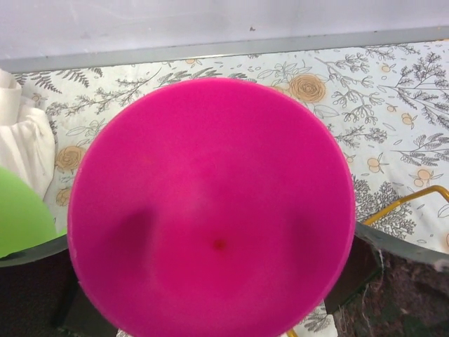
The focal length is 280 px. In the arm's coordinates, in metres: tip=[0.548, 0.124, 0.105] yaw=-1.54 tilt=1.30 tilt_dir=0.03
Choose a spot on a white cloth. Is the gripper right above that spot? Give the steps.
White cloth: at (27, 140)
Going straight down, the gripper lands at: (225, 205)
Gap right in the picture: about -0.184 m
Gap up in the picture: about 0.085 m
Picture right, in the arm's axes = (cos(yaw), sin(yaw)) = (cos(-1.54), sin(-1.54)) = (0.031, -1.000)
Picture up, in the arm's axes = (-sin(yaw), cos(yaw)) = (1.000, 0.031)
Move = gap right * picture right + gap up * picture up = -0.184 * (0.031, -1.000) + 0.085 * (1.000, 0.031) = (0.079, 0.187) m
Goal = tip + move = (0.548, 0.124) + (0.079, 0.187) = (0.627, 0.311) m
Length of the move = sqrt(0.079^2 + 0.187^2) = 0.203 m
Lined up (within 0.02 m)? 0.203 >= 0.02, so no
